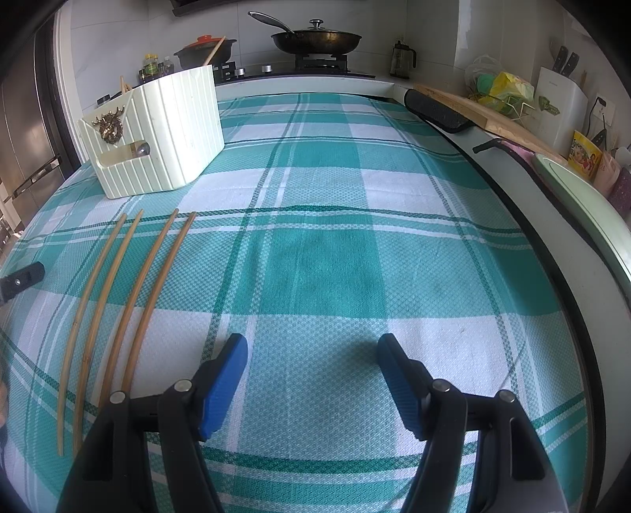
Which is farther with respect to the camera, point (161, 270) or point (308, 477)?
point (161, 270)

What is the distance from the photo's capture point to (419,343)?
11.9 centimetres

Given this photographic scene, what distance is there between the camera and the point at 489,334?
118mm

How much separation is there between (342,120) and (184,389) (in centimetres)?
43.4

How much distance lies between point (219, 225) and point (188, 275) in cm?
5.2

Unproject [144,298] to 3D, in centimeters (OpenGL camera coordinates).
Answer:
(-11.5, -1.8, -13.8)

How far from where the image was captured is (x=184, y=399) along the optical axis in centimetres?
6.4

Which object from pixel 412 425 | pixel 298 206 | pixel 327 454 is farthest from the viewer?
pixel 298 206

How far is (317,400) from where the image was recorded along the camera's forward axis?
0.103 metres

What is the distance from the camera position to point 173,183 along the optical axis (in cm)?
21.7

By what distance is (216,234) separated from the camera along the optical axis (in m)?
0.175

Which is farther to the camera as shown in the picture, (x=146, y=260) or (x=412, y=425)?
(x=146, y=260)

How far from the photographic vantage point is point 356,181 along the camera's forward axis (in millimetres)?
221

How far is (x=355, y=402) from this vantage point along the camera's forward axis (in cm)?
10.2

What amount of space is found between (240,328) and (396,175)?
0.698ft

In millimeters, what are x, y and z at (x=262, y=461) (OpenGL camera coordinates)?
(-22, -85, -83)

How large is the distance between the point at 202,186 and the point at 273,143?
0.396 ft

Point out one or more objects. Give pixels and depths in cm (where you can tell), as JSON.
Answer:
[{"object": "desk", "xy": [335, 257], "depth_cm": 15.8}, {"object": "wooden board", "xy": [485, 115]}, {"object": "knife block", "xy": [560, 103]}, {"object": "frying pan", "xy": [316, 40]}]
